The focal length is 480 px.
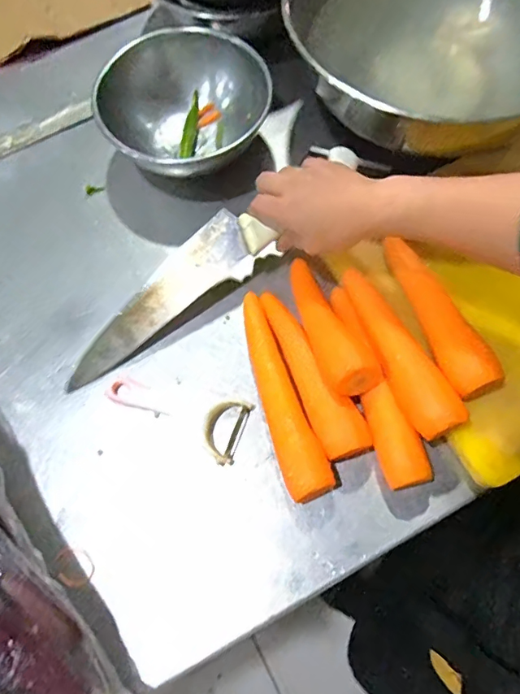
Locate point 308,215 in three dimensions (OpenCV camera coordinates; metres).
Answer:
(0.042, -0.113, 0.410)

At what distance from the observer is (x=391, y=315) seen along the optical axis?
442 millimetres

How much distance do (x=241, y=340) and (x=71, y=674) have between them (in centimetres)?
31.1

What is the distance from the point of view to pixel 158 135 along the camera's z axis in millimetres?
564

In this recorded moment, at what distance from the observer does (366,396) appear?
43.6cm

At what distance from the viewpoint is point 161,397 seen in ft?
1.571

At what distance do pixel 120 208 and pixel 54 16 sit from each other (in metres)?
0.362

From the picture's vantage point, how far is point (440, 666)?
17.83 inches

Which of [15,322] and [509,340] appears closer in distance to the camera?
[509,340]

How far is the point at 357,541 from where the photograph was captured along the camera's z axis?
16.69 inches

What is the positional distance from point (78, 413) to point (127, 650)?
0.214 m

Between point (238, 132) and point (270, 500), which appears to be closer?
point (270, 500)

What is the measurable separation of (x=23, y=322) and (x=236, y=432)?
266 millimetres

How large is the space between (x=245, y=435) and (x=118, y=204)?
12.33 inches

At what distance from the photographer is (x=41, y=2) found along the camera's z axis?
0.692 metres

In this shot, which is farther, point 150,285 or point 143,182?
point 143,182

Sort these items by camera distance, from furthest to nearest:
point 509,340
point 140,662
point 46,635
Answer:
point 509,340 > point 140,662 > point 46,635

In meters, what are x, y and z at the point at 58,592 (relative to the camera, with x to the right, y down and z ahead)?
(-0.160, 0.194, 0.378)

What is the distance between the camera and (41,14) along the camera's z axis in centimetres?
68.6

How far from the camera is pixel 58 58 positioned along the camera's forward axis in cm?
68.0

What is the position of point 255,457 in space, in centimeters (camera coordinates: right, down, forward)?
(-0.4, 10.6, 45.9)

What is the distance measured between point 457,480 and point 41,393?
414mm

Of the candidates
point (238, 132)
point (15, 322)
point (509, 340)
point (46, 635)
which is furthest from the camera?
point (238, 132)
